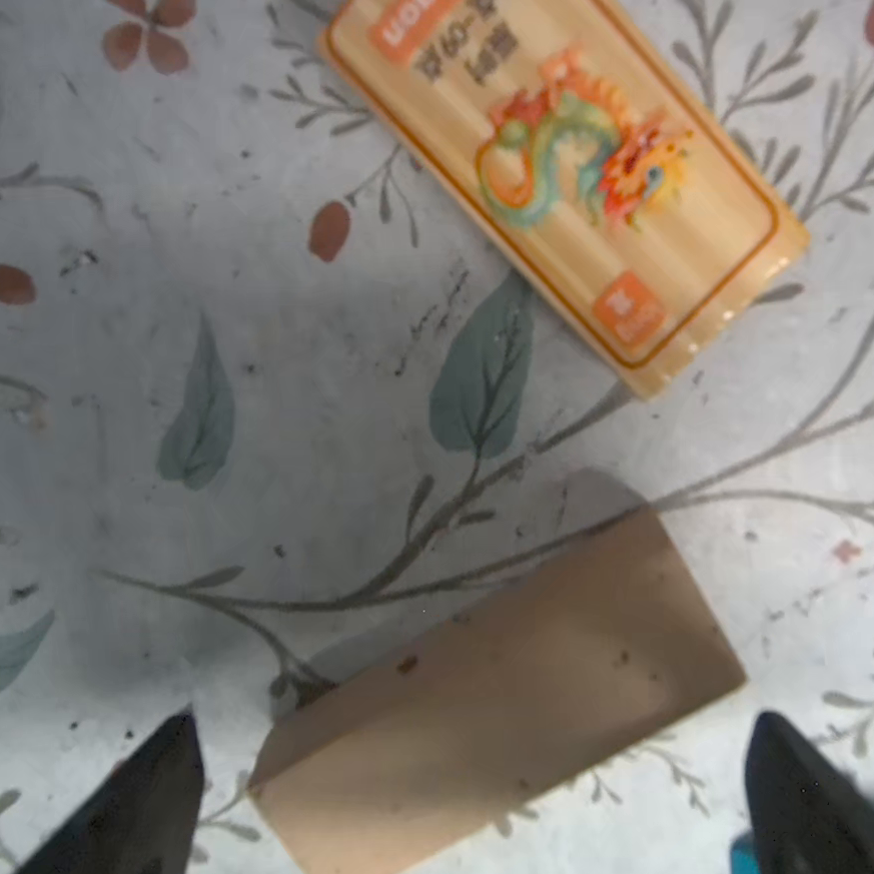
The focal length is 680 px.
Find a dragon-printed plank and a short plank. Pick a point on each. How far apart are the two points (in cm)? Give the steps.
Dragon-printed plank: at (560, 121), depth ≈ 8.3 cm
Short plank: at (500, 705), depth ≈ 10.1 cm
Gap across the image ≈ 7.6 cm
Depth gap = 10.1 − 8.3 = 1.8 cm
Straight-line distance = √(gap across the image² + depth gap²) = √(7.6² + 1.8²) = 7.8 cm
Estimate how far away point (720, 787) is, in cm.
11.9
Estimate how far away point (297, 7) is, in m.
0.09
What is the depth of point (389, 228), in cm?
10.0
